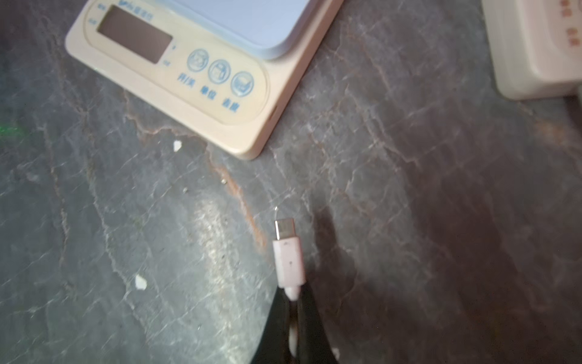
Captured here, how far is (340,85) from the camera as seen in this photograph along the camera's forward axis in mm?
124

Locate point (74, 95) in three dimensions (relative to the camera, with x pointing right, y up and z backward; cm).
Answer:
(-14.8, 5.4, -14.1)

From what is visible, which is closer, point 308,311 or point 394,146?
point 308,311

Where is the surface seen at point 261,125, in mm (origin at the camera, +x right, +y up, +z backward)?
(-14, 26, -109)

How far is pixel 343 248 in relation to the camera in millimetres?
113

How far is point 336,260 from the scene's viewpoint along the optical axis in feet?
0.370

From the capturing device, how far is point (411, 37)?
12.3cm

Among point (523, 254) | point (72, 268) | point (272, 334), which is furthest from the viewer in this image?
point (72, 268)

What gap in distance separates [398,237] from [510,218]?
2.27 inches

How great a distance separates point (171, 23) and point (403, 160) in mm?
155

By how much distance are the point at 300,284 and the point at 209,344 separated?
0.074m

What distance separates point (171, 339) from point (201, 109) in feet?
0.403

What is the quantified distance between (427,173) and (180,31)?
6.37 inches

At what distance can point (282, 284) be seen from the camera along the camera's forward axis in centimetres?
8.4

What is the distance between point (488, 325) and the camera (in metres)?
0.102

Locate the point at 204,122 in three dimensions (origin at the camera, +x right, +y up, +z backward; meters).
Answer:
(-0.045, 0.029, -0.112)

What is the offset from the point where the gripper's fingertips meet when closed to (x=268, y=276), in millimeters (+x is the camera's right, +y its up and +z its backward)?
(-11, -1, -20)

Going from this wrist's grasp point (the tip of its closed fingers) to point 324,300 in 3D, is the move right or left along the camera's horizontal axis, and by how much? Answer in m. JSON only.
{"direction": "right", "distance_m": 0.019}

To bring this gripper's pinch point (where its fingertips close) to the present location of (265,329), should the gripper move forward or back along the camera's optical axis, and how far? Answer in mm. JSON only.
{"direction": "back", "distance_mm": 25}

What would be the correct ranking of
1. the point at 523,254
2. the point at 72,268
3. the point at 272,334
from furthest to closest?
the point at 72,268
the point at 523,254
the point at 272,334

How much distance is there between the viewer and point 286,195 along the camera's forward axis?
12.0cm

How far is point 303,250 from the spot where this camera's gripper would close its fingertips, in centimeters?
2.5

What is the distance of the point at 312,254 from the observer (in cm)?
11.4

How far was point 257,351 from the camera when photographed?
0.062 metres

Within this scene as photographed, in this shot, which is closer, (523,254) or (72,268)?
(523,254)

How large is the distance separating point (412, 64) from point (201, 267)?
0.549 feet
